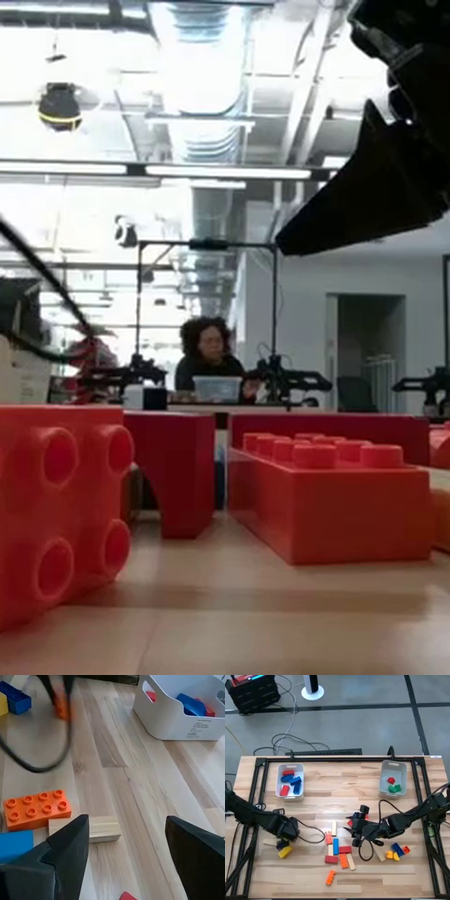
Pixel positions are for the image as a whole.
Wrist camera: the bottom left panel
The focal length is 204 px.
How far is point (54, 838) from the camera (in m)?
0.077
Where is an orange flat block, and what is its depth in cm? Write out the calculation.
Pixel: (37, 808)
Endpoints: (5, 817), (69, 804)
Size in pixels = √((69 − 5)² + (817 − 804)²) = 65 px
Actual size ≈ 6.3 cm
Depth = focal length × actual size / size in pixels = 204 × 6.3 / 65 = 19.8 cm
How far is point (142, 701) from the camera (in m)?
0.388
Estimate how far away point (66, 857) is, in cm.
7.2
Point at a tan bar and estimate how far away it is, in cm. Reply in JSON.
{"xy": [104, 827], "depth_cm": 21.9}
